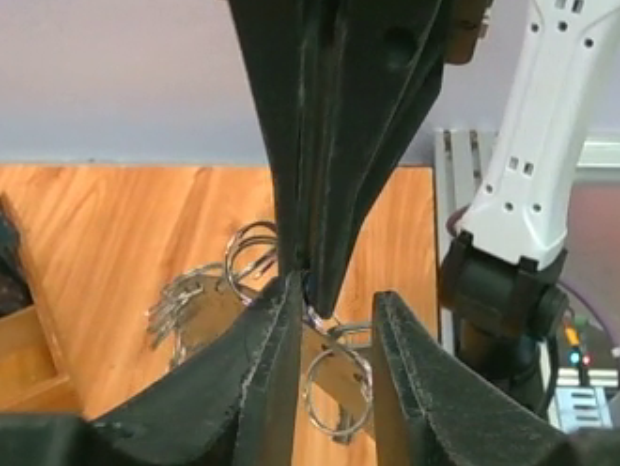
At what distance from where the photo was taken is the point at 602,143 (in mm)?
804

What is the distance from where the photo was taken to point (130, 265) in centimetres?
72.7

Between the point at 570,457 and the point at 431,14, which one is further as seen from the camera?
the point at 431,14

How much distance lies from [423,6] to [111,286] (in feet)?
2.008

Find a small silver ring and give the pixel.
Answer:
(339, 388)

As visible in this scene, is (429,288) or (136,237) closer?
(429,288)

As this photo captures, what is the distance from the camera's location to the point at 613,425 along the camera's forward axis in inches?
22.43

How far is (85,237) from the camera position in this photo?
76.0cm

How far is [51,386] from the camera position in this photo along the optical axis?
22.67 inches

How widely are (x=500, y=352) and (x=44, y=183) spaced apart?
1.764ft

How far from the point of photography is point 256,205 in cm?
77.6

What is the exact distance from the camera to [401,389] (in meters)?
0.092

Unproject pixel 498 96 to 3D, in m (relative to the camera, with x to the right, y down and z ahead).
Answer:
(0.210, -0.152, 0.806)

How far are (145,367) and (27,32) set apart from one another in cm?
40.4

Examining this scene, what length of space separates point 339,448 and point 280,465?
1.528ft

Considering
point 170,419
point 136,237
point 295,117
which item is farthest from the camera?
point 136,237

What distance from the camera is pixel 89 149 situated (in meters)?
0.904

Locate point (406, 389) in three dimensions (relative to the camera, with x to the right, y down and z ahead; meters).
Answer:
(0.012, 0.019, 0.091)
